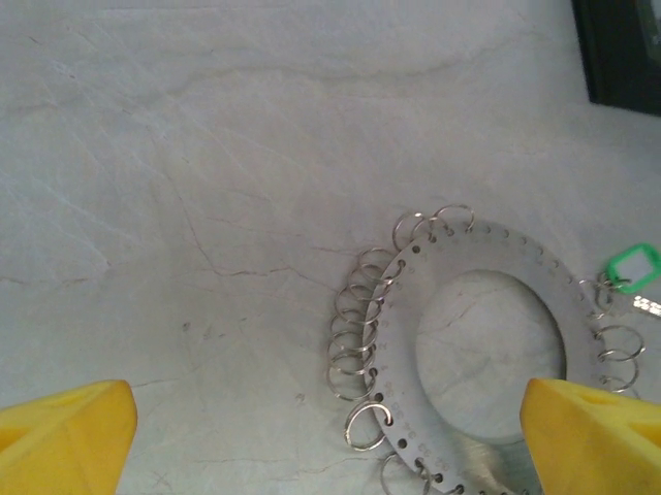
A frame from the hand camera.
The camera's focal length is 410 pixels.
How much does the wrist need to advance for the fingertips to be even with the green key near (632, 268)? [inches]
5.8 inches

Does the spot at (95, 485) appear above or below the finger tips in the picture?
Below

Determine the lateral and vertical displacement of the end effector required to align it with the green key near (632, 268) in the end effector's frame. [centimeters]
Right 18.9 centimeters; down 4.7 centimeters

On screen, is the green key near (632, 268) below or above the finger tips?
Above

